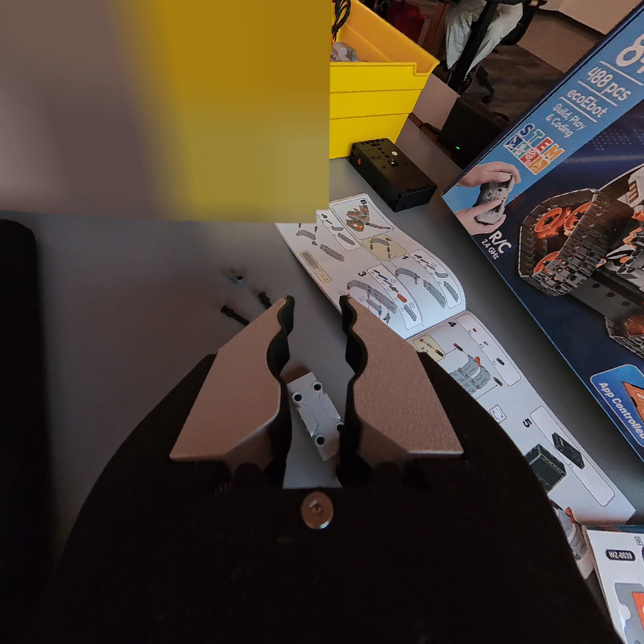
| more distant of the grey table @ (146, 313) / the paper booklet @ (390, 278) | the paper booklet |
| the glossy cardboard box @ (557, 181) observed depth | 22.8 cm |
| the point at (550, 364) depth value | 24.6 cm |
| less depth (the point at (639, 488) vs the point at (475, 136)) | the point at (639, 488) |
